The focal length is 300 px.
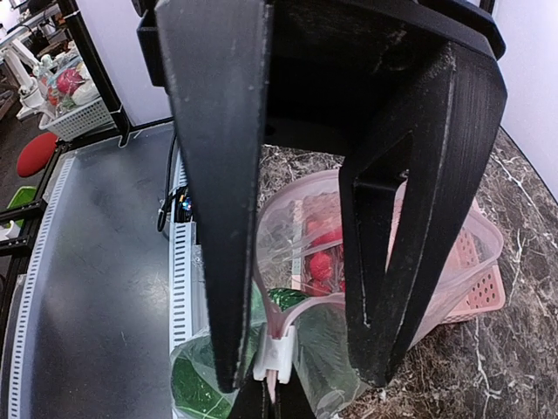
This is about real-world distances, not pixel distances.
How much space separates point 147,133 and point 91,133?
21.0 cm

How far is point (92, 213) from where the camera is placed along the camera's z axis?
22.84 inches

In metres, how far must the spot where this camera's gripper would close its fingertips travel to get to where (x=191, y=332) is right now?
0.368

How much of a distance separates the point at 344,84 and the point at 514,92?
81.7 centimetres

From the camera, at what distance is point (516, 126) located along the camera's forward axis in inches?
22.56

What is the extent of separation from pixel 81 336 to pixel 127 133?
20.85 inches

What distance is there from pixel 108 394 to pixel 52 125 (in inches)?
28.73

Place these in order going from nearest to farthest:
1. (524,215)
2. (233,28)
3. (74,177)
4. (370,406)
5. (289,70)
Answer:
(233,28), (289,70), (370,406), (524,215), (74,177)

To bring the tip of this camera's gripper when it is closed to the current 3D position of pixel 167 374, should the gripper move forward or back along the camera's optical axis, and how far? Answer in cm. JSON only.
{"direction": "forward", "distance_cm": 28.5}

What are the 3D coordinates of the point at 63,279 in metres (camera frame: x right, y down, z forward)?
(-0.416, 0.139, 0.489)

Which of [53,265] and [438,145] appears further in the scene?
[53,265]

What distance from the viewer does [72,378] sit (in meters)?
0.372

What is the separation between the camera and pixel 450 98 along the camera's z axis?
48 millimetres

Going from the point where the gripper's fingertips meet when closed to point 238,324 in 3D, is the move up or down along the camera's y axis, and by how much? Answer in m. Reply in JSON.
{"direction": "up", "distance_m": 0.032}

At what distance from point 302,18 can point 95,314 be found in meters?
0.548

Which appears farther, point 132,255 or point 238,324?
point 132,255

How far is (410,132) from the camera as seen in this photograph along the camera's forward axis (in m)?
0.062

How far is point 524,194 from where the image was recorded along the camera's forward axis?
488 mm

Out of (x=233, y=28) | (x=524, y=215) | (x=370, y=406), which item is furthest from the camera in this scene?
(x=524, y=215)

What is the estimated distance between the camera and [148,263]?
49.4cm

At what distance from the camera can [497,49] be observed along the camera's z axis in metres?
0.061

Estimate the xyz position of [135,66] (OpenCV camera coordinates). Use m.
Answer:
(-0.327, -0.346, 0.616)

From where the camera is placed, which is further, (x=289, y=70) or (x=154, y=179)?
(x=154, y=179)

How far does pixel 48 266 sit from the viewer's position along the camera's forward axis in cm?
50.9

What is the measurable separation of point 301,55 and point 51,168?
0.916 m

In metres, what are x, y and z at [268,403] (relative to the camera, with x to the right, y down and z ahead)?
(0.000, 0.051, 0.068)

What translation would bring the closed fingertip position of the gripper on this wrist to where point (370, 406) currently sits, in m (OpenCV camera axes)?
(0.134, 0.212, 0.235)
